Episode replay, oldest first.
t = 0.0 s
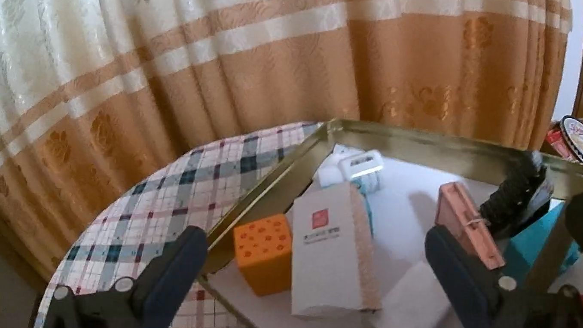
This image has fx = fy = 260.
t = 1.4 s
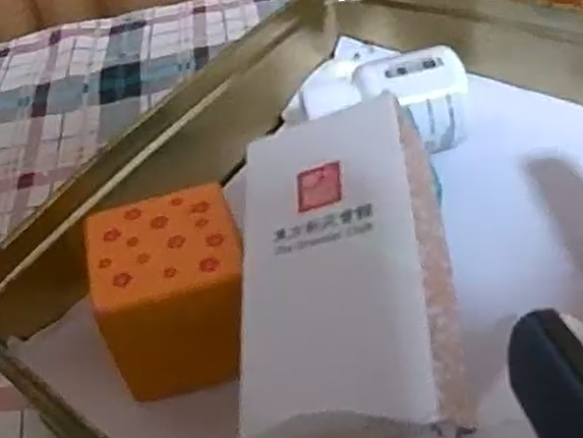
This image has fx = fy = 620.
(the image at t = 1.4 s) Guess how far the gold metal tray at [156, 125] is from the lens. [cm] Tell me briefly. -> It's about 19.3 cm away.
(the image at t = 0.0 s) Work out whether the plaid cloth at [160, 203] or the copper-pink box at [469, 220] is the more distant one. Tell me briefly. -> The plaid cloth is deeper.
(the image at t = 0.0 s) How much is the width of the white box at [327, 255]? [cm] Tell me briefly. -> 4.7 cm
